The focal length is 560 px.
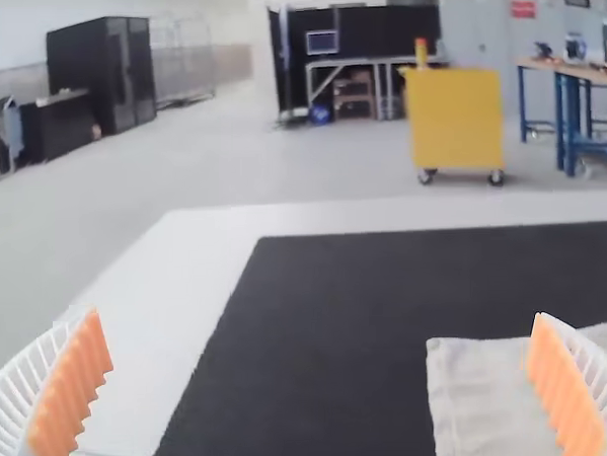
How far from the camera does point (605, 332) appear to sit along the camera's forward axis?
1.680 feet

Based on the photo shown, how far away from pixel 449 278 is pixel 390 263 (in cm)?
9.5

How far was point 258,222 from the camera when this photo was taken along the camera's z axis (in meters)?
0.993

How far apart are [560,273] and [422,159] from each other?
3414 millimetres

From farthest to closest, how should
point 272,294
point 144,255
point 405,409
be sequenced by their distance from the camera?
point 144,255 > point 272,294 > point 405,409

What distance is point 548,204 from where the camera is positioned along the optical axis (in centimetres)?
95.5

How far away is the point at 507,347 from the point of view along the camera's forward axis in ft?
1.722

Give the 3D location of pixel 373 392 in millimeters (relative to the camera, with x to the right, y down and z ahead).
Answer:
(62, 148, 483)

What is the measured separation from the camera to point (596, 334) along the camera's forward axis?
511 mm

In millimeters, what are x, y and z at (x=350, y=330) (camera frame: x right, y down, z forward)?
(50, 111, 598)

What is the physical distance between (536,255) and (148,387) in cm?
54.3

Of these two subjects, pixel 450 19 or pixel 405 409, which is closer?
pixel 405 409

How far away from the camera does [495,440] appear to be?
0.394 m

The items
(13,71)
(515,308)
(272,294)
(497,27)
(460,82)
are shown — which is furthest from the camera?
(497,27)

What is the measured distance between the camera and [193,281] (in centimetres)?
76.9

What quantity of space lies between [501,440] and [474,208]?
62.6 cm

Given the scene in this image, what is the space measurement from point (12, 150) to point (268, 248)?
16.197 feet

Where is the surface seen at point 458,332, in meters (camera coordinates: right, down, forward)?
(0.164, 0.111, 0.567)

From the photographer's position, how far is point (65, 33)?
5.159m

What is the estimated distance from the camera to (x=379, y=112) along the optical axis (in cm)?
630.0

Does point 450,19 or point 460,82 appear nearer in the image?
point 460,82

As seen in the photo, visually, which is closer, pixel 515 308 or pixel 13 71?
pixel 515 308

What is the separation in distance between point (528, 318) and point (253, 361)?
303 mm
